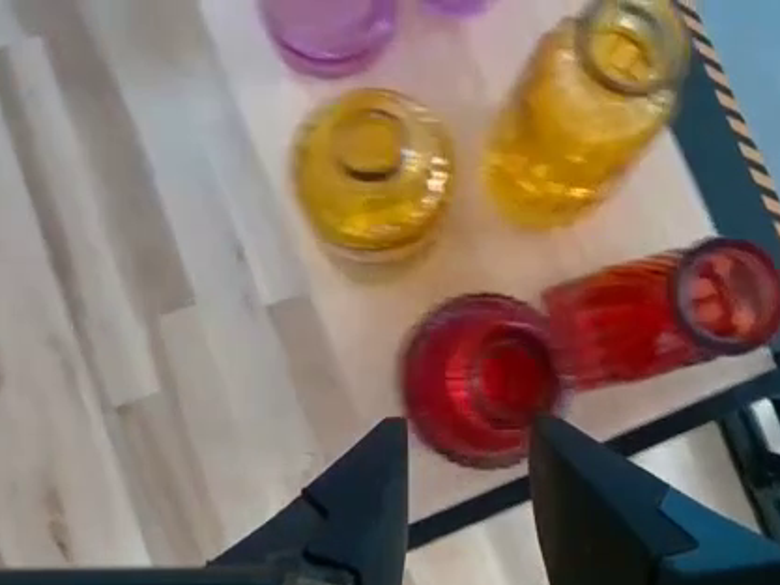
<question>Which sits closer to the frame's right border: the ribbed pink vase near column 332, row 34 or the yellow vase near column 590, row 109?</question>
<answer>the yellow vase</answer>
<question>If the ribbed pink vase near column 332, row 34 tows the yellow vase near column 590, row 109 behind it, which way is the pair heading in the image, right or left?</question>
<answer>left</answer>
